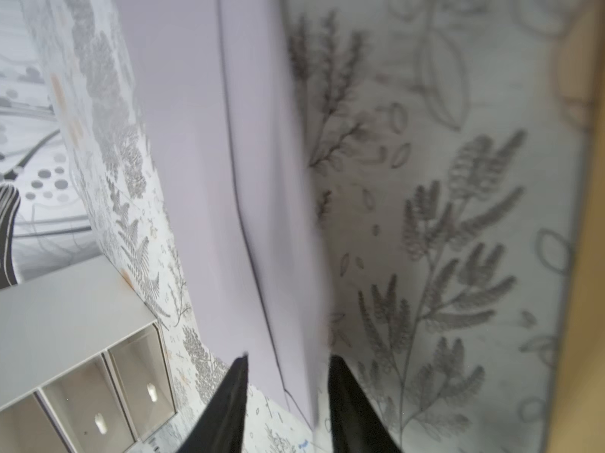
Looking at this frame, should the TCP go left to align with the lavender envelope at pixel x=183, y=157? (Y/N) -> Y.
Along the direction of approach, how far does the lavender envelope at pixel x=183, y=157 lie ahead of the tips, in metres? Reply in plain English. -> Approx. 0.077 m.
